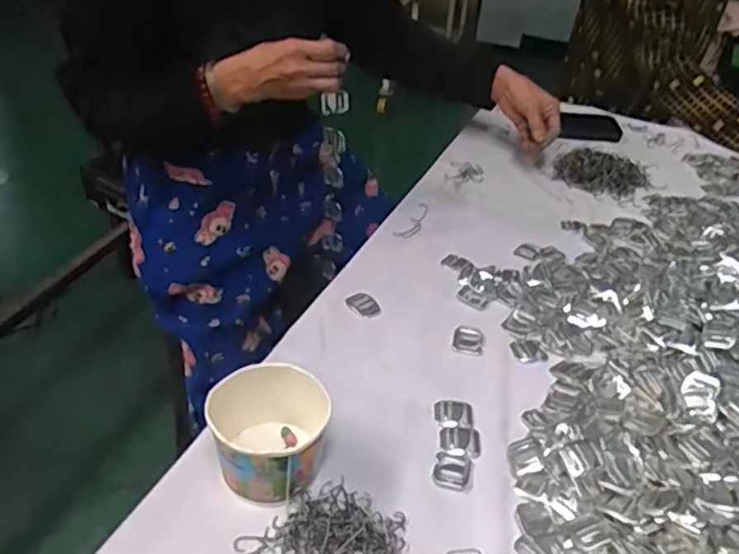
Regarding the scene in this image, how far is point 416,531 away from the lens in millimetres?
511

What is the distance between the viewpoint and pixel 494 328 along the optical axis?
0.71m

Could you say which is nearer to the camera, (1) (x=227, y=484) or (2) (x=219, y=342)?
(1) (x=227, y=484)

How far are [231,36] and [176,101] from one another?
0.12m

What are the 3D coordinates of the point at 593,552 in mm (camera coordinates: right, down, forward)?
(170, 210, 497)

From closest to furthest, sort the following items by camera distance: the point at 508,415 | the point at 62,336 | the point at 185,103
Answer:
the point at 508,415 < the point at 185,103 < the point at 62,336

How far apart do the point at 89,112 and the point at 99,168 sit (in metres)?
0.81

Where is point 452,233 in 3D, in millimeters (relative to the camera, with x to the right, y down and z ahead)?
(107, -56, 855)

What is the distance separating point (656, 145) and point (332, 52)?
629 mm

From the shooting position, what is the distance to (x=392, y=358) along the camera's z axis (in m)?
0.67

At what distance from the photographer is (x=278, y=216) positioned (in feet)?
3.32

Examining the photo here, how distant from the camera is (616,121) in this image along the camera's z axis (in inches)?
45.57

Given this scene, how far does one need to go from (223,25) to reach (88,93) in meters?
0.22

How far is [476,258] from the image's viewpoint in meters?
0.80

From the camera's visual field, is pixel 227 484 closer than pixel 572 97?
Yes

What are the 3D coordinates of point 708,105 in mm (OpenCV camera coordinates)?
(570, -287, 1108)

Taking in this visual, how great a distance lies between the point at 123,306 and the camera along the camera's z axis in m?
1.91

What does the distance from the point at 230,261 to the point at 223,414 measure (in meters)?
0.46

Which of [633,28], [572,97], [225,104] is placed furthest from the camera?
[572,97]

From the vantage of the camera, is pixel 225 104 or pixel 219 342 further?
pixel 219 342

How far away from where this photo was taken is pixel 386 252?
2.667 ft

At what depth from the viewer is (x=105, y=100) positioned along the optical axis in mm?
806

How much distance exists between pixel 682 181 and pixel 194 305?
2.503 ft
